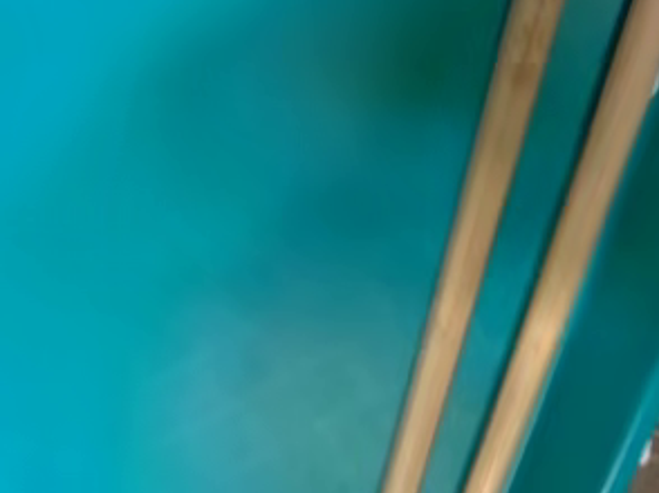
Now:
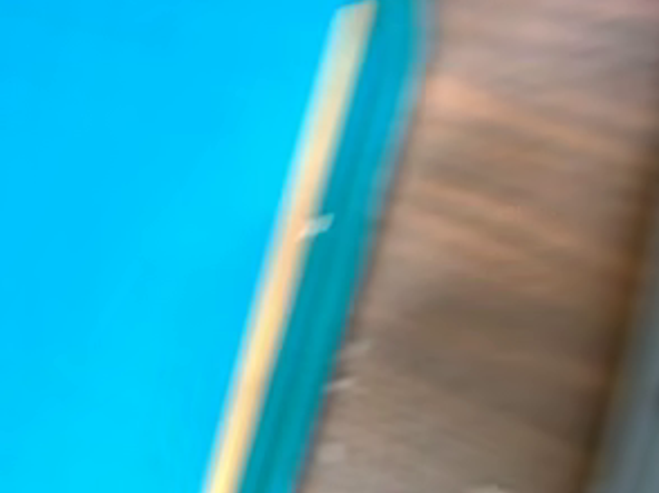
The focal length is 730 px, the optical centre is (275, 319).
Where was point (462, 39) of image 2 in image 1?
out of view
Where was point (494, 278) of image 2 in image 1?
out of view
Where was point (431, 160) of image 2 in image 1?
out of view
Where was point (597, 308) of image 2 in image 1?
out of view
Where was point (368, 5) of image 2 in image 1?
out of view
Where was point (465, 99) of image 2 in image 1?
out of view
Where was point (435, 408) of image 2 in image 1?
out of view
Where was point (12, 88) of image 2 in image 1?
out of view
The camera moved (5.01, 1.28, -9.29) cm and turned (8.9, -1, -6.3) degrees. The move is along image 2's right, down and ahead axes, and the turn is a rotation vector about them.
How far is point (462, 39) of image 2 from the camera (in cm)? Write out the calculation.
Match in image 1: out of view, so can't triangulate
Depth ≈ 19.0 cm
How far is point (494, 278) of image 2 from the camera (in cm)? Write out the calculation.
Match in image 1: out of view, so can't triangulate
Depth ≈ 20.1 cm
